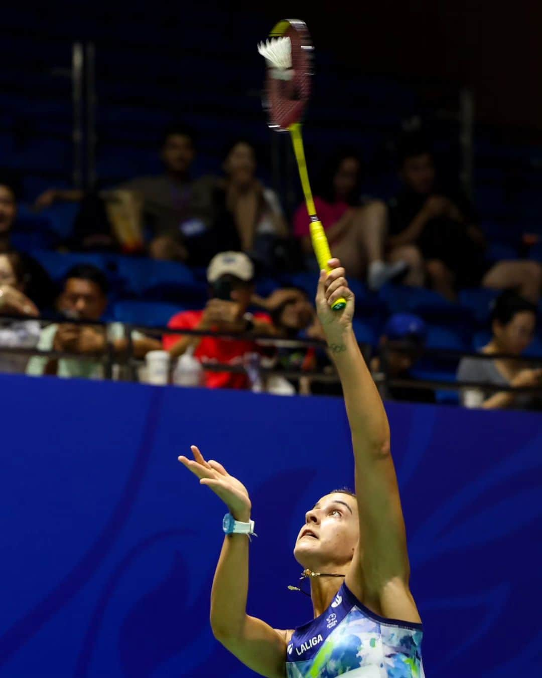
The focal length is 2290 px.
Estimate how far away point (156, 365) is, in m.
8.463
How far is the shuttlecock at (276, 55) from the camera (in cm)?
560.9
